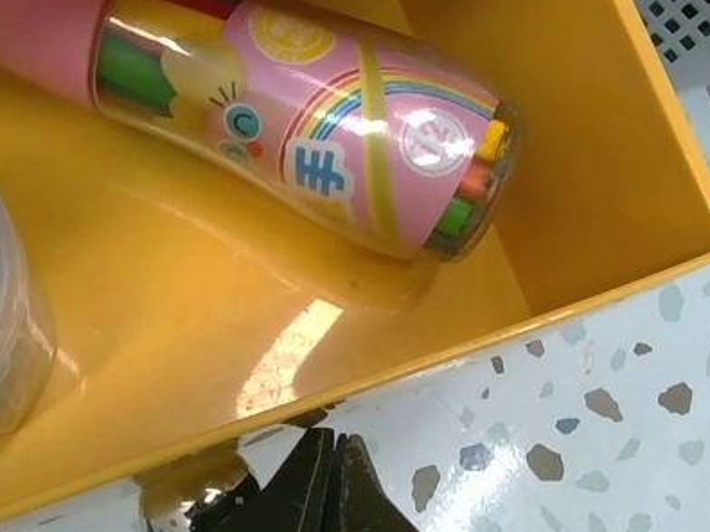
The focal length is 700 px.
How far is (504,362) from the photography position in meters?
0.304

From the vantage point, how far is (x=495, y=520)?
0.924ft

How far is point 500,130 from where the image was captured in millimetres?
162

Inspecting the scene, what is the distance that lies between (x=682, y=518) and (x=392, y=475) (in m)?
0.140

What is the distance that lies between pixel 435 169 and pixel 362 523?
0.090 metres

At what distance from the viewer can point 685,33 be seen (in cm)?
31.5

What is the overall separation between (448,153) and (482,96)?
0.017 meters

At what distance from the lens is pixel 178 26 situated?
0.166 m

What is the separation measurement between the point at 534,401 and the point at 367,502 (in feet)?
0.718

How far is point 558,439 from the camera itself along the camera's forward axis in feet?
0.983

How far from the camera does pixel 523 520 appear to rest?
28.5cm

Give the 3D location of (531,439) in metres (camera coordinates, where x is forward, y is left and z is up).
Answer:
(0.296, -0.076, -0.075)

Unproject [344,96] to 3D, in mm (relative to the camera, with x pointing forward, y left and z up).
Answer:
(161, 2, 38)

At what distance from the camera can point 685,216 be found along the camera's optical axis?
0.142 metres

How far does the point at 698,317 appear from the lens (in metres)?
0.338

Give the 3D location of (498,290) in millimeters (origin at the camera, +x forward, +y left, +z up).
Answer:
(211, -43, -8)

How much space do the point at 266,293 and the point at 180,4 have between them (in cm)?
7.6
